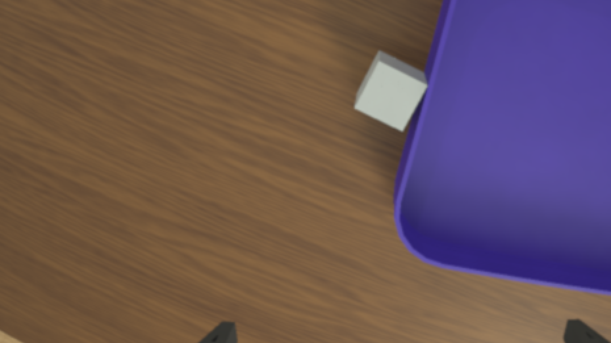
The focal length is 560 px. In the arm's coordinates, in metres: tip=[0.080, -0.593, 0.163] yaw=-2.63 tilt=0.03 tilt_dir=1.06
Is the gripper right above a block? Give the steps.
Block: at (390, 91)
Spot straight below the gripper: (390, 81)
Offset right in the image ≈ -0.001 m
Offset up in the image ≈ -0.008 m
Image right, in the arm's axes = (cos(yaw), sin(yaw)) = (cos(-2.63), sin(-2.63)) = (-0.872, -0.490)
Image up, in the arm's axes = (-sin(yaw), cos(yaw)) = (0.490, -0.872)
Move = offset right × image right + offset up × image up = -0.001 × (-0.872, -0.490) + (-0.008) × (0.490, -0.872) = (-0.003, 0.007) m
Goal = tip + move = (0.080, -0.593) + (-0.003, 0.007) = (0.077, -0.586) m
Length of the move = √((-0.003)² + 0.007²) = 0.008 m
Lined up (within 0.02 m)? 0.008 < 0.02, so yes
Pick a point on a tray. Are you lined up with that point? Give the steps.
Tray: at (578, 120)
Spot straight below the gripper: (390, 81)
Offset right in the image ≈ 0.150 m
Offset up in the image ≈ -0.036 m
Image right, in the arm's axes = (cos(yaw), sin(yaw)) = (cos(-2.63), sin(-2.63)) = (-0.872, -0.490)
Image up, in the arm's axes = (-sin(yaw), cos(yaw)) = (0.490, -0.872)
Move = offset right × image right + offset up × image up = 0.150 × (-0.872, -0.490) + (-0.036) × (0.490, -0.872) = (-0.148, -0.042) m
Goal = tip + move = (0.080, -0.593) + (-0.148, -0.042) = (-0.068, -0.635) m
Length of the move = √((-0.148)² + (-0.042)²) = 0.154 m
Lined up (within 0.02 m)? 0.154 ≥ 0.02, so no
